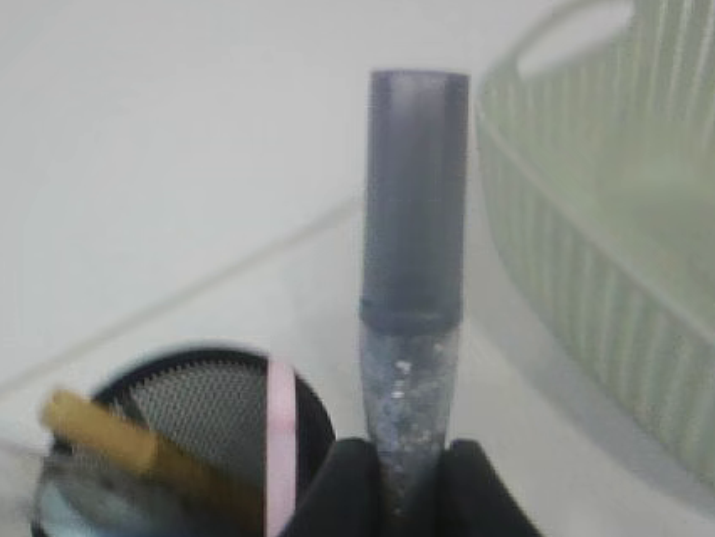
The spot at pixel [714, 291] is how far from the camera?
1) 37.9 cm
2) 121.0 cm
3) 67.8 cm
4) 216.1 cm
1
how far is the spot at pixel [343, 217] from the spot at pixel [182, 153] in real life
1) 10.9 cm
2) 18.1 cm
1
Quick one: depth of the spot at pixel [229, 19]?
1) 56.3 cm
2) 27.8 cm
1
